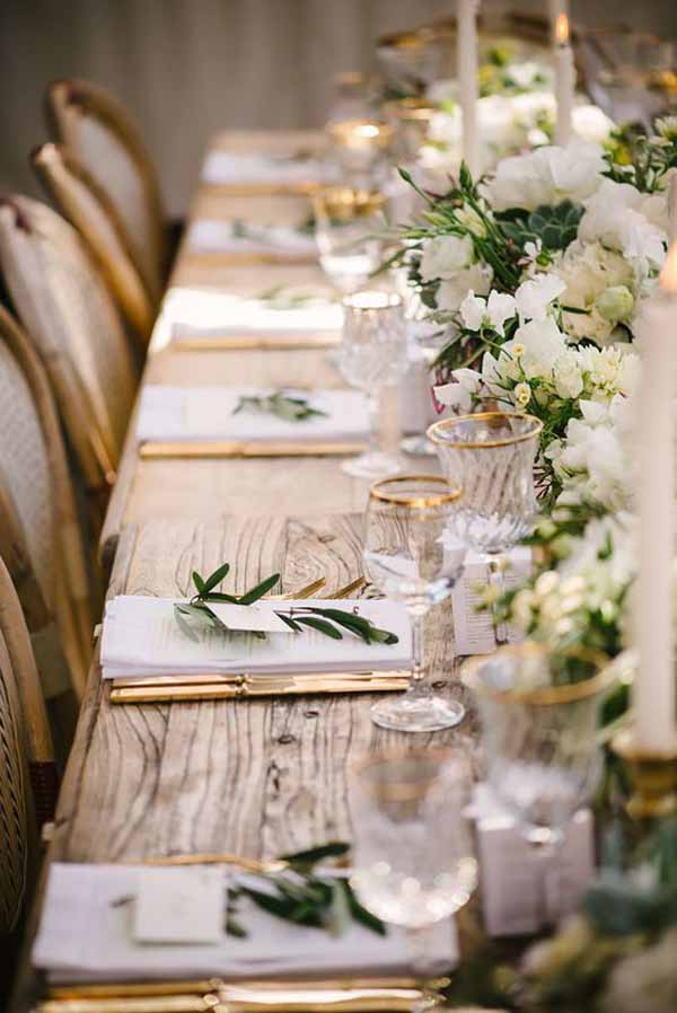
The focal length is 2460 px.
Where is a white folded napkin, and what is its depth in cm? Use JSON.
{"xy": [263, 953], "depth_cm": 136.3}
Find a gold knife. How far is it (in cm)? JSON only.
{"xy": [252, 689], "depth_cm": 166.5}
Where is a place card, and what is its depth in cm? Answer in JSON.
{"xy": [528, 870], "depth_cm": 136.7}
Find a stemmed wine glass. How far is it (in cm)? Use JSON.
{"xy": [541, 739], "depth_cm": 131.0}
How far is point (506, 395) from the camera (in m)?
1.82
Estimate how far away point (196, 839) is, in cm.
148.4
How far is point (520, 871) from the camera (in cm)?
136.7
